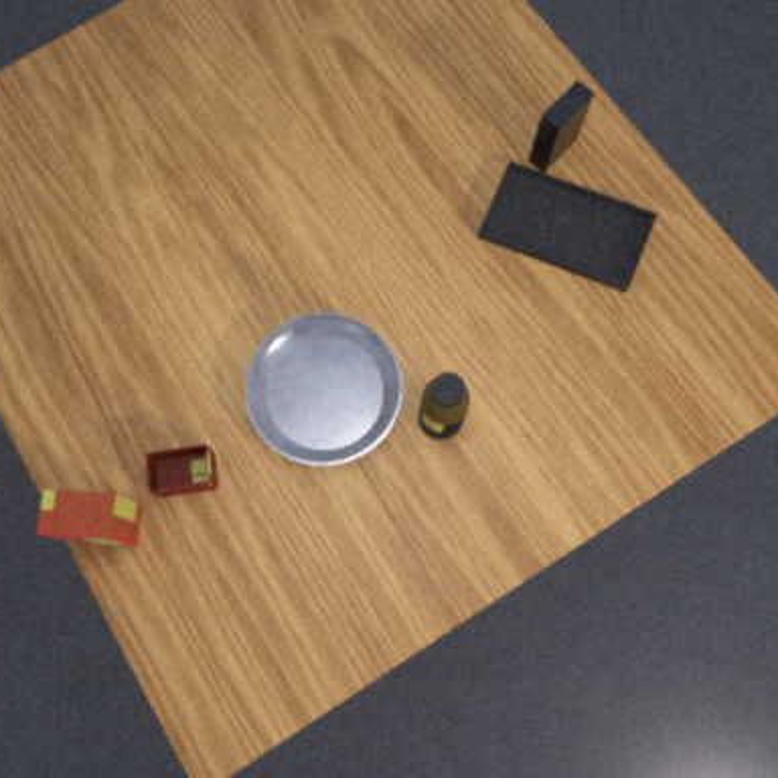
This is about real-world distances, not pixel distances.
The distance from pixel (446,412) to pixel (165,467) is 30 centimetres.
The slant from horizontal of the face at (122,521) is 90 degrees.
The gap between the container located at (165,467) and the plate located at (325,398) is 5 centimetres.
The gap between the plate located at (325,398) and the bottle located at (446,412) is 2 centimetres.
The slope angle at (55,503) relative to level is 0 degrees.
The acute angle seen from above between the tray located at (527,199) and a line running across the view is 23 degrees.
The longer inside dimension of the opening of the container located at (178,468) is 6 centimetres.
